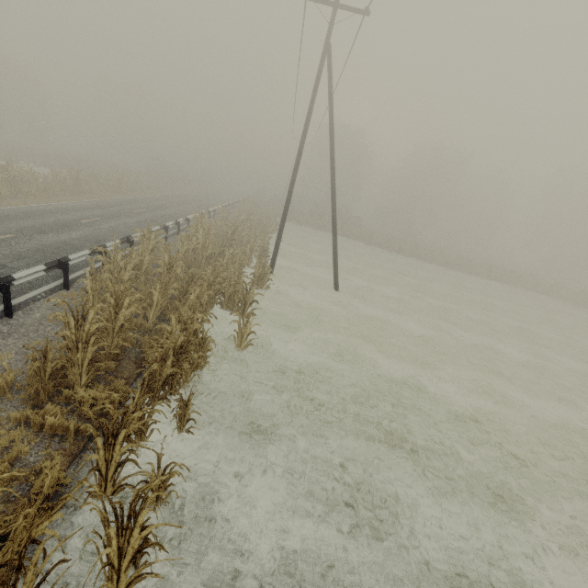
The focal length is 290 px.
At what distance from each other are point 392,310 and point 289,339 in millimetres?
8590

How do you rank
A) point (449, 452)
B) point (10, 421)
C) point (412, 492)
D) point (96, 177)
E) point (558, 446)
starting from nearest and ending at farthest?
point (10, 421) < point (412, 492) < point (449, 452) < point (558, 446) < point (96, 177)

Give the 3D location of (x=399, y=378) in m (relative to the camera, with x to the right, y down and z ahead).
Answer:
(3.59, 2.90, 10.04)

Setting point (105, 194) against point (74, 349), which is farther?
point (105, 194)

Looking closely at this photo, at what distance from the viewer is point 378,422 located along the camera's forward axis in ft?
25.4

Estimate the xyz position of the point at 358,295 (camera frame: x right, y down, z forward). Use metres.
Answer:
(3.99, 0.08, 18.11)

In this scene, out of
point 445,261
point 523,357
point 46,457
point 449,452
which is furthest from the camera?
point 445,261

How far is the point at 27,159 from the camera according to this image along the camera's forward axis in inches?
1272

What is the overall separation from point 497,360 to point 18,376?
16794 millimetres

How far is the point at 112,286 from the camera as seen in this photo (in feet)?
20.5

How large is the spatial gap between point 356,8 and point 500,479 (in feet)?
56.7

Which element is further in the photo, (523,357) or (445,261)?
(445,261)

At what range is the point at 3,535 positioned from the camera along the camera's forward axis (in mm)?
3555

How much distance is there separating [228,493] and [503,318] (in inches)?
878

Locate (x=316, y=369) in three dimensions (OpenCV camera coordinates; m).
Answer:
(0.71, 2.39, 9.29)

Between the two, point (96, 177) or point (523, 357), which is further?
point (96, 177)

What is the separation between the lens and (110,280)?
877cm

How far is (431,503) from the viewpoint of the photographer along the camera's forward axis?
231 inches

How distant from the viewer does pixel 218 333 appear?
981 cm

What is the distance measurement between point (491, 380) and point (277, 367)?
8861 mm

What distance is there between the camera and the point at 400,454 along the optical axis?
6.89m
